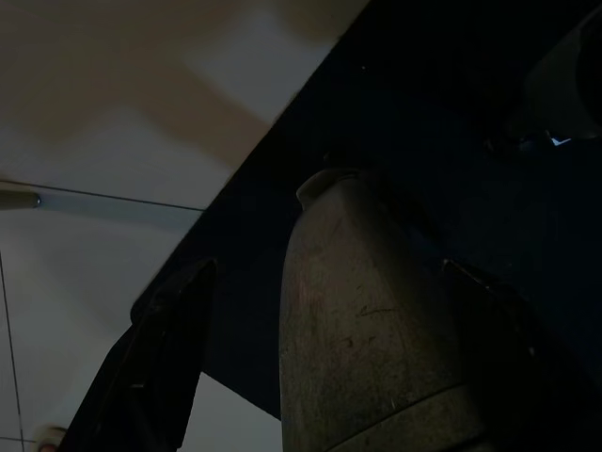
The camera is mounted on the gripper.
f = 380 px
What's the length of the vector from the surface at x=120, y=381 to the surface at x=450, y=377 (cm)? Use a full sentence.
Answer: The actual distance between the surface at x=120, y=381 and the surface at x=450, y=377 is close to 7.6 cm.
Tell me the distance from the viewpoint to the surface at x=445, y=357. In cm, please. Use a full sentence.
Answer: From where the picture was taken, the surface at x=445, y=357 is about 9.7 cm away.
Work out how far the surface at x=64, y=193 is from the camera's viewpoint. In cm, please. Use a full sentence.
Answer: In camera coordinates, the surface at x=64, y=193 has a depth of 60.7 cm.
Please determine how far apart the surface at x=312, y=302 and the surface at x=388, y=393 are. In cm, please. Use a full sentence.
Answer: distance from the surface at x=312, y=302 to the surface at x=388, y=393 is roughly 4.4 cm
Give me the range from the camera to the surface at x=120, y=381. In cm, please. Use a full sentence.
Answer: The z-distance from the camera to the surface at x=120, y=381 is 6.4 cm.
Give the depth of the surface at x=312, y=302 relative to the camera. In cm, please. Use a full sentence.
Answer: The distance between the lens and the surface at x=312, y=302 is 12.9 cm.
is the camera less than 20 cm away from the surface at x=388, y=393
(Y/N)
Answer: Y
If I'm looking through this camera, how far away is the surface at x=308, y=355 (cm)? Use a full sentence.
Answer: In camera coordinates, the surface at x=308, y=355 has a depth of 11.4 cm.
